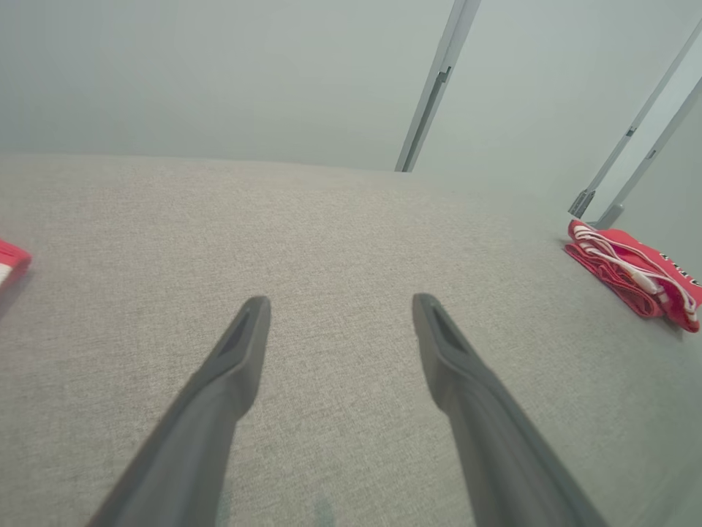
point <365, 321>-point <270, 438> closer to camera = point <270, 438>
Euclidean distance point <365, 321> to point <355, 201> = 18.5 cm
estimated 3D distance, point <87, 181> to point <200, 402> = 32.1 cm
